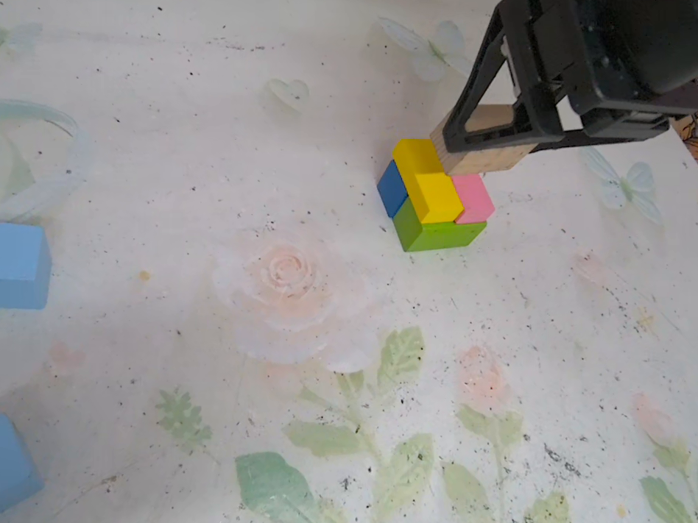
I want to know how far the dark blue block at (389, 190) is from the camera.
About 38.4 cm
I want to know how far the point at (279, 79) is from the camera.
About 41.7 cm
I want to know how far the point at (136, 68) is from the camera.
About 36.9 cm
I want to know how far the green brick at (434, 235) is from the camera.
About 36.7 cm
